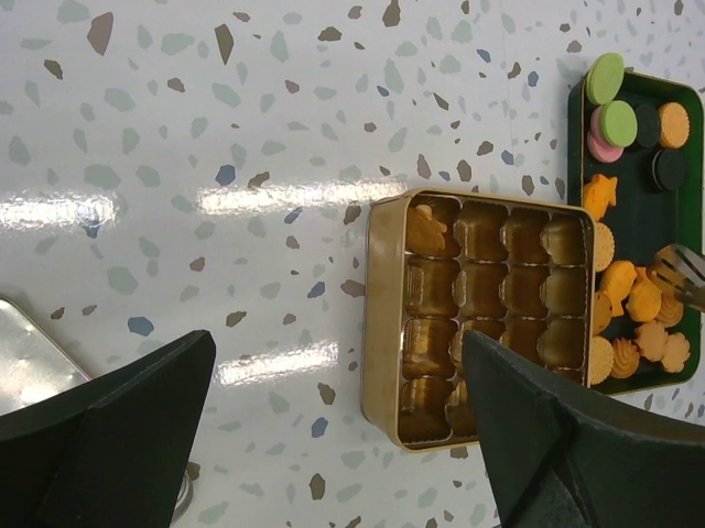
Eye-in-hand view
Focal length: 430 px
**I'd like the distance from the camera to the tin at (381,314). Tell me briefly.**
The depth is 30.5 centimeters.

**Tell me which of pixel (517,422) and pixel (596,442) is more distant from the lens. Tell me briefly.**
The farther one is pixel (517,422).

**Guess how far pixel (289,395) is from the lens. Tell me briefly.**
Around 31.3 centimeters.

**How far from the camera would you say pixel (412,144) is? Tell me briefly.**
It's 34.8 centimeters away.

